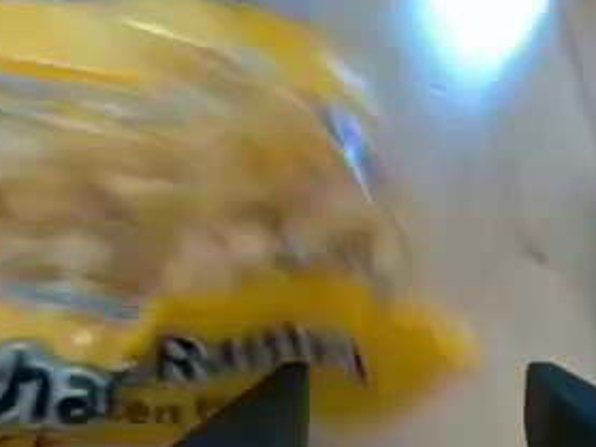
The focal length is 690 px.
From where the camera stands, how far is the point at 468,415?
137mm

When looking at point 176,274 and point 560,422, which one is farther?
point 176,274

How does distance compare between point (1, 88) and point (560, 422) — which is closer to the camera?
point (560, 422)

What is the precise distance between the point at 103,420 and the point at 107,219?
0.104ft

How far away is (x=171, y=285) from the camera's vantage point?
113 millimetres

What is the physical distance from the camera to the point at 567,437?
3.31 inches

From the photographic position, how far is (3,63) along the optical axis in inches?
4.77

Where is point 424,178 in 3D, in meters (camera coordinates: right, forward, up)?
(0.034, 0.183, 0.012)

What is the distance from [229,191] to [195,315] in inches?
0.84

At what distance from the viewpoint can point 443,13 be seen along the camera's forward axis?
0.803ft

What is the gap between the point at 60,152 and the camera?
0.370ft

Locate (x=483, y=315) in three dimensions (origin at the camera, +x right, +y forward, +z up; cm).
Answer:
(4.3, 15.6, -2.1)

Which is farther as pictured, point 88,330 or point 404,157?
point 404,157

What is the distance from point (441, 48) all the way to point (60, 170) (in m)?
0.152

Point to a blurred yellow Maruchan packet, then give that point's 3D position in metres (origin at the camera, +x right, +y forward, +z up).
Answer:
(1, 217), at (-0.045, 0.110, 0.001)

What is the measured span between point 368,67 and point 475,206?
0.058 m

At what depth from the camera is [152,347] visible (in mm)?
111

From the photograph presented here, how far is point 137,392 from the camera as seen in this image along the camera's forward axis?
0.110 meters
